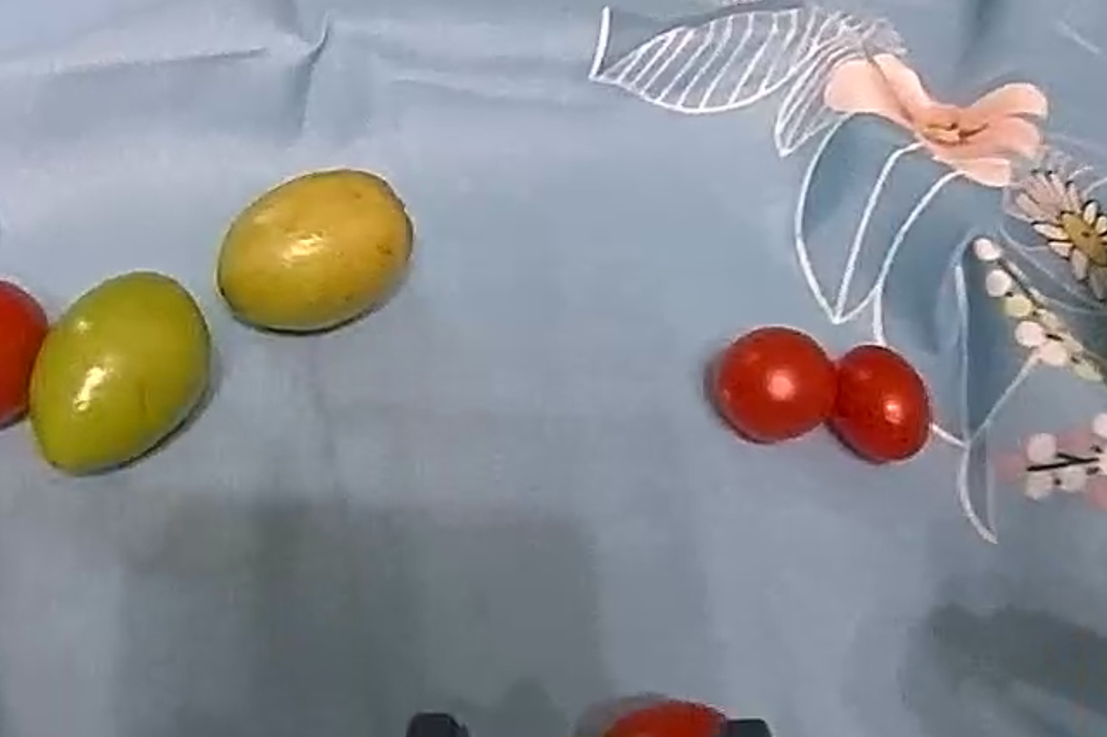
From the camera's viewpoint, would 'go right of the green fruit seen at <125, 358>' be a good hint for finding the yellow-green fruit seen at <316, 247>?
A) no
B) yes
B)
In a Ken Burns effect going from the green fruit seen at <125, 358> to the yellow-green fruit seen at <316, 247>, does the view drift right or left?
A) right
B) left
A)
